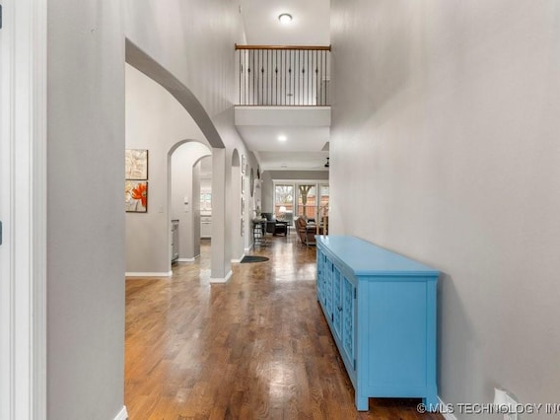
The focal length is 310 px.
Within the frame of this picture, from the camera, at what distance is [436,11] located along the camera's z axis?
1.93 metres

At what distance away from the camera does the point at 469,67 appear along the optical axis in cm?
161

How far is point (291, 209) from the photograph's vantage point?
48.0 feet

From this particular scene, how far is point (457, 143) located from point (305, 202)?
42.1 ft

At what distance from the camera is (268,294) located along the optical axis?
15.0ft

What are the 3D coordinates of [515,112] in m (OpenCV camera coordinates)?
(1.00, -0.41, 1.32)

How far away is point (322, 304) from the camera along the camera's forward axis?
12.1ft

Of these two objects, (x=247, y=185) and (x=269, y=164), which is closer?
(x=247, y=185)

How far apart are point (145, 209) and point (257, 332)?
3579 mm

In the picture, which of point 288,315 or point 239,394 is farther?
point 288,315

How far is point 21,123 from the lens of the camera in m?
1.19

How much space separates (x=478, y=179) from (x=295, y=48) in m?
5.20

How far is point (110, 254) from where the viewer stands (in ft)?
5.70

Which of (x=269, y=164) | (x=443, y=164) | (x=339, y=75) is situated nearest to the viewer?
(x=443, y=164)

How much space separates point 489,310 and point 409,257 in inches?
33.7

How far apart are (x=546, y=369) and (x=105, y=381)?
6.66 feet

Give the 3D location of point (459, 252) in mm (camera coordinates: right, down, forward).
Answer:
(994, 237, 1727)

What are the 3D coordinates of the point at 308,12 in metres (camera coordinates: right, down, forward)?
(0.68, -4.80, 7.60)

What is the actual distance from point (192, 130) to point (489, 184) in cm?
504

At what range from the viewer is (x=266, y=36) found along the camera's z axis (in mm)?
8744

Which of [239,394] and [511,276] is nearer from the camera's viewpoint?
[511,276]

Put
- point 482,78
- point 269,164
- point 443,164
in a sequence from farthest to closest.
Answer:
1. point 269,164
2. point 443,164
3. point 482,78

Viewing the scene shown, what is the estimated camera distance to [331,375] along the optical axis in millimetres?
2374
